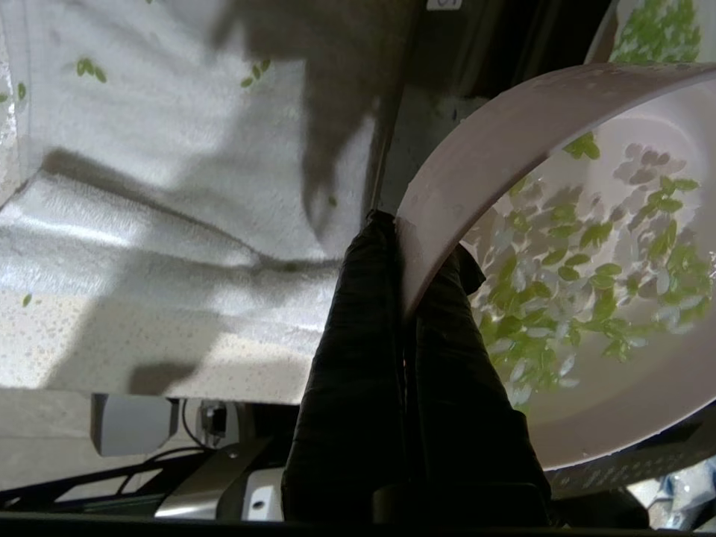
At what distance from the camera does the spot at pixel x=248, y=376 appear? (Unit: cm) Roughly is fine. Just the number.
42
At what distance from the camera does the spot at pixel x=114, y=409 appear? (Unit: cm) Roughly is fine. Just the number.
108
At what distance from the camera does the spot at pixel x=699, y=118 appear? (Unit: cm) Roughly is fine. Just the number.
14
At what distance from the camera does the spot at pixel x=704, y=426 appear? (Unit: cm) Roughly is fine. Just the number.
27
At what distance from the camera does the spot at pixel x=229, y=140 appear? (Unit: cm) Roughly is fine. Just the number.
32
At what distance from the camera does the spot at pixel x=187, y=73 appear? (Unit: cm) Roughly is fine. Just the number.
29
